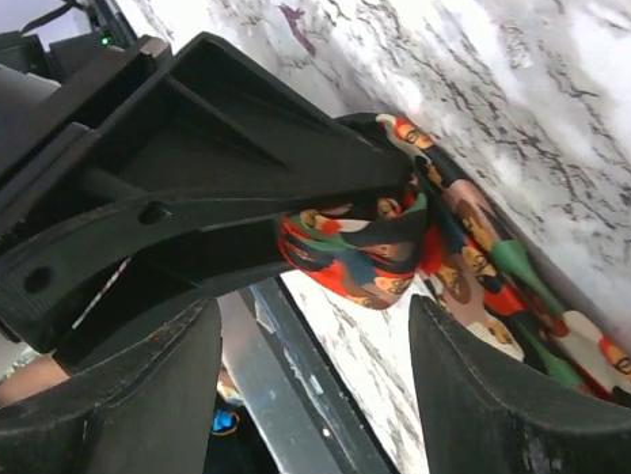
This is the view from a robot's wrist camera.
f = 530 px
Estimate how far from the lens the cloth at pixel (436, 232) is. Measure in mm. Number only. 173
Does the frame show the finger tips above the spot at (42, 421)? yes
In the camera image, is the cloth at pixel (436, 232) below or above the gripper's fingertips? above
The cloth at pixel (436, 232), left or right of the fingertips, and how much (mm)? right 39
